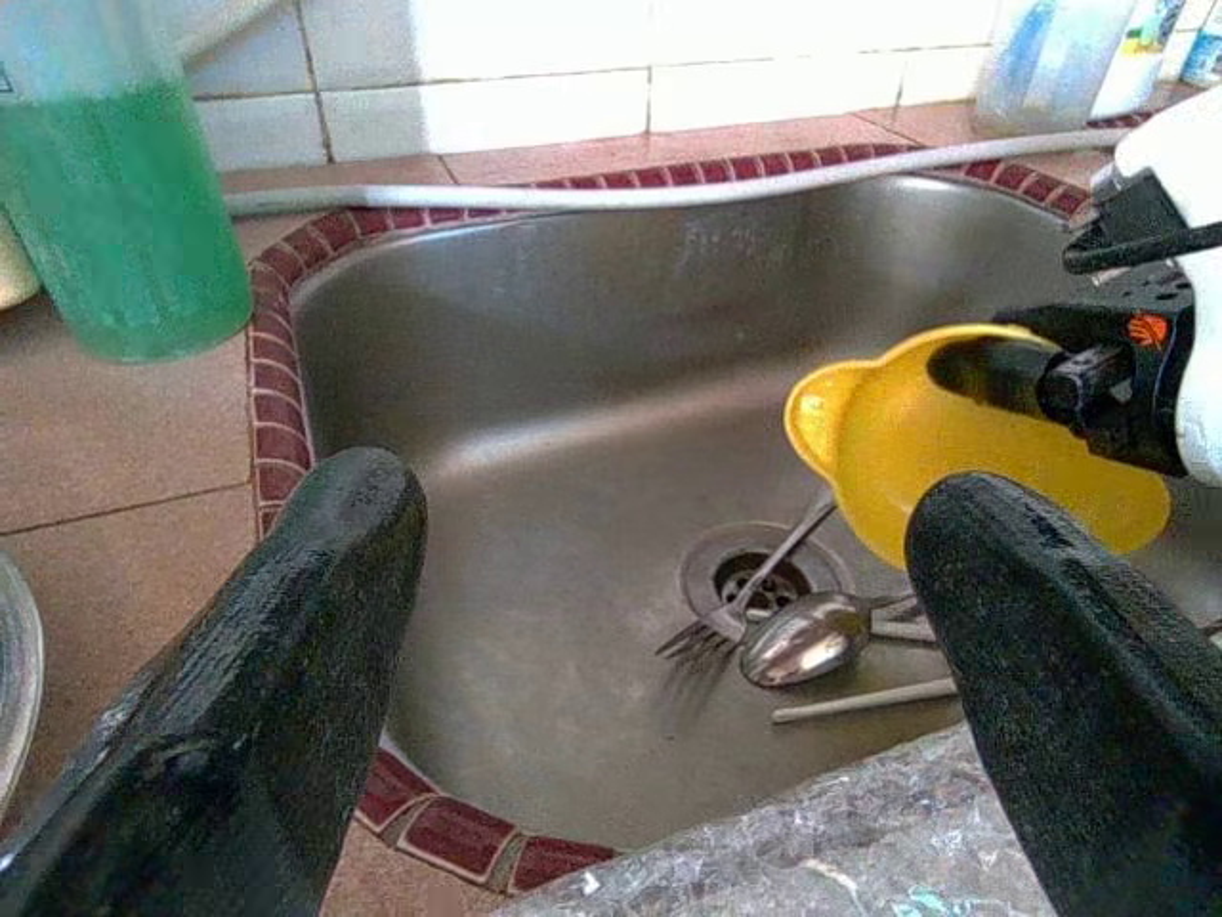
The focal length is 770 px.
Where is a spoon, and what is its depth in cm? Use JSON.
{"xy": [816, 635], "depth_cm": 36.2}
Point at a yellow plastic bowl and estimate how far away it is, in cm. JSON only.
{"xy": [871, 425], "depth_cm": 31.9}
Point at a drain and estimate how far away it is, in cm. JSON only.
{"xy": [715, 572], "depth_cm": 39.9}
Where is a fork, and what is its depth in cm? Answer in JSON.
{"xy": [715, 629], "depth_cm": 37.0}
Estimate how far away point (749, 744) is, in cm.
32.8
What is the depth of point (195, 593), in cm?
18.3
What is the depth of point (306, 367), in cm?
30.0
